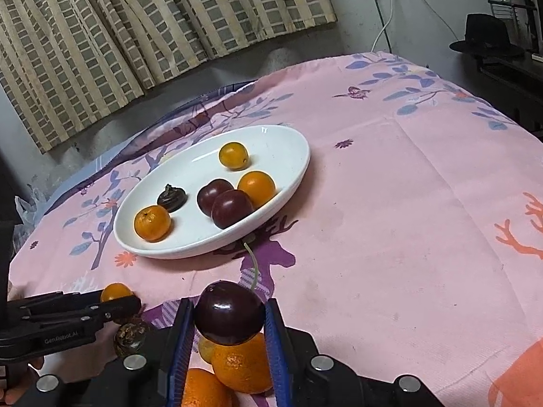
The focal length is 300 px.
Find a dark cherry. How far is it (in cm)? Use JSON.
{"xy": [231, 206], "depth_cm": 26.0}
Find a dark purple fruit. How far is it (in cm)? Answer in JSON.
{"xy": [228, 316], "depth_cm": 11.5}
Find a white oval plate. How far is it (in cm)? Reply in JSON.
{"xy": [279, 152], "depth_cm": 36.7}
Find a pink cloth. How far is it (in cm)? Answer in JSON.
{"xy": [388, 255], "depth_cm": 19.6}
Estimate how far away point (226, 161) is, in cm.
37.6
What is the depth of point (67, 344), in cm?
17.9
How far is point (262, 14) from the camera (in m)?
0.753
